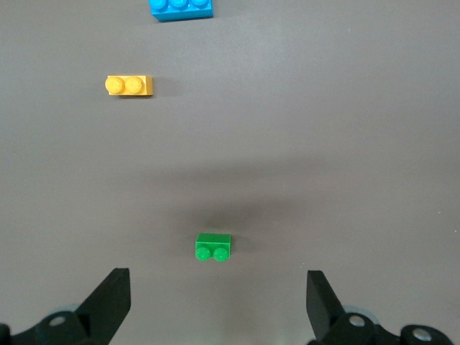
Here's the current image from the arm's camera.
Question: Asked to hand over the left-hand one of the two as seen in the picture, which would you give, the yellow block at (130, 87) or the green two-stud brick at (213, 247)?
Answer: The yellow block.

Question: Would a small leftward shift of the gripper, as seen by the wrist camera, take it away from or toward the blue three-stud brick at (181, 3)?
Answer: Toward.

Question: Asked which side of the yellow block at (130, 87) the green two-stud brick at (213, 247) is on, which answer would be the truth, left or right?
Answer: Right.

